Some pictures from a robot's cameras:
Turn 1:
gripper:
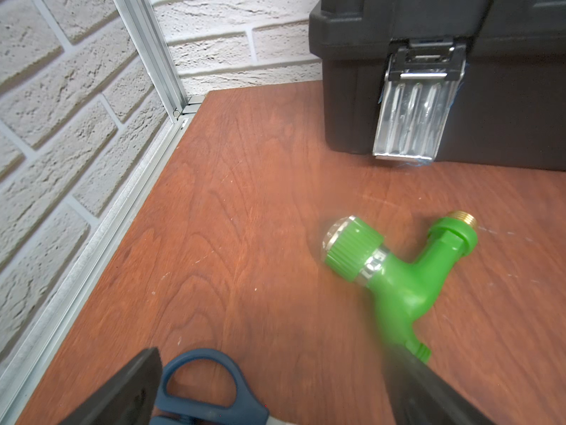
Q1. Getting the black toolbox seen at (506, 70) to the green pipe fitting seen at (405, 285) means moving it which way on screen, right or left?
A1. left

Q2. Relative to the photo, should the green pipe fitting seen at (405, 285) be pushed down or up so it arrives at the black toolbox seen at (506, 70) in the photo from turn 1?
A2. up

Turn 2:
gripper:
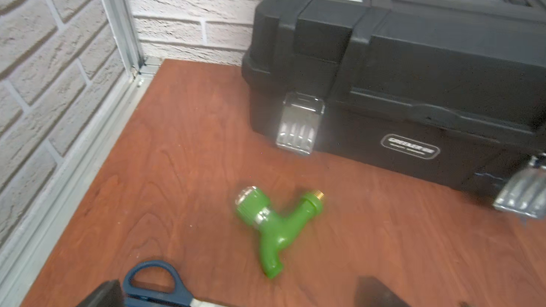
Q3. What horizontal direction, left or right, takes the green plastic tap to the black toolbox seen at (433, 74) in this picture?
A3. right

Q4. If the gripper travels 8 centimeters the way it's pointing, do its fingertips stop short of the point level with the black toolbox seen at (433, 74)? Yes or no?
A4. yes

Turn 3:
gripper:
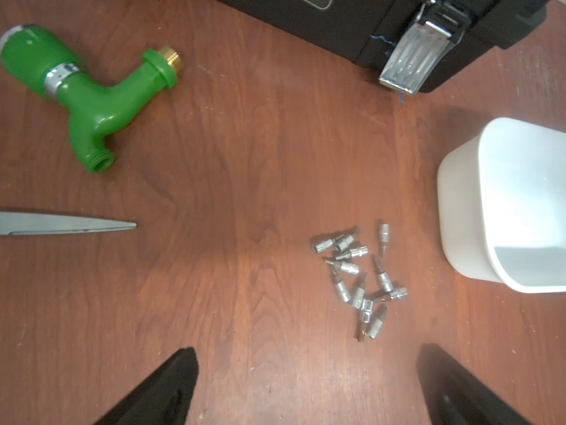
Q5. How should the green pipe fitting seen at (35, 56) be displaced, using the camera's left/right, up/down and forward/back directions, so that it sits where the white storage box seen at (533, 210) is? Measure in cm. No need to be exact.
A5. right: 49, then down: 9, then forward: 18

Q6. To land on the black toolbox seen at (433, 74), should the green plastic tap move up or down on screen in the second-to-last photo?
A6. up

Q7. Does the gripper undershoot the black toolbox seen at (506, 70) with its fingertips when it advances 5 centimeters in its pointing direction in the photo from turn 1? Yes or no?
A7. yes

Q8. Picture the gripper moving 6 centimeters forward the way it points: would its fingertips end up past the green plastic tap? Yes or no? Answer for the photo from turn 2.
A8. no

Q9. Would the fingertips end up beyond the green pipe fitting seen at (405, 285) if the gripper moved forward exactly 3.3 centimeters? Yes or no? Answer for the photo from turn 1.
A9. no

